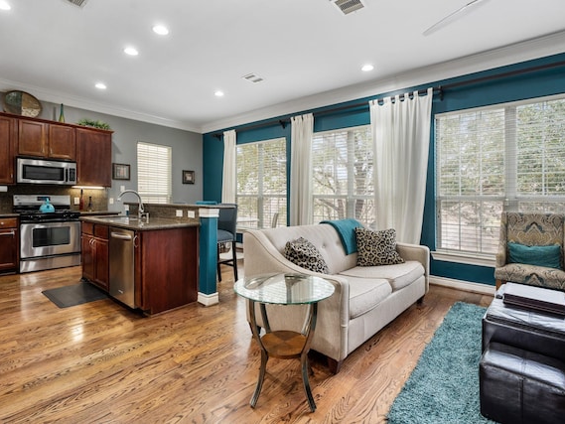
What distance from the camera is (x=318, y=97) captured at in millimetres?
5240

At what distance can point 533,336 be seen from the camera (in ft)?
5.85

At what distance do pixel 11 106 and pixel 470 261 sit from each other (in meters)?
6.83

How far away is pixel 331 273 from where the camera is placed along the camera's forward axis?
2869mm

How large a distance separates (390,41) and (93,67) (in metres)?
3.70

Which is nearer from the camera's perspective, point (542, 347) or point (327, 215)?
point (542, 347)

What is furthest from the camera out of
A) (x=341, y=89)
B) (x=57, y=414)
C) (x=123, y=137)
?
(x=123, y=137)

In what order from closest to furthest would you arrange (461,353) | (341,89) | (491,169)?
1. (461,353)
2. (491,169)
3. (341,89)

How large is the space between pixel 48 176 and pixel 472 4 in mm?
5658

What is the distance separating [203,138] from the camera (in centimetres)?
736

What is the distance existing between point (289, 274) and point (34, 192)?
16.2 ft

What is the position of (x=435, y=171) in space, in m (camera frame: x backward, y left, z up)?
(-4.19, -2.02, 0.54)

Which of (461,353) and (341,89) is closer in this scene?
(461,353)

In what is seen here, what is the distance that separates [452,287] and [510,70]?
2.69 m

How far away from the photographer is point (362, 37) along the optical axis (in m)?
3.34

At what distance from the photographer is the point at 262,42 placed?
3.41 metres

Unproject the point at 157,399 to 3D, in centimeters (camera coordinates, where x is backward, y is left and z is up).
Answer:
(-174, 72, -108)

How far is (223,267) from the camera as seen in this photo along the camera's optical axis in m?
5.02

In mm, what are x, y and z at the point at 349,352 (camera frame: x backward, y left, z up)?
(-2075, -439, -935)

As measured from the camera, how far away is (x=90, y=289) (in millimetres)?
3718

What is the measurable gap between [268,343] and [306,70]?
3.61 metres

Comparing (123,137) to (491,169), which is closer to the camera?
(491,169)

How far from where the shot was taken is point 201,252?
3.28 m
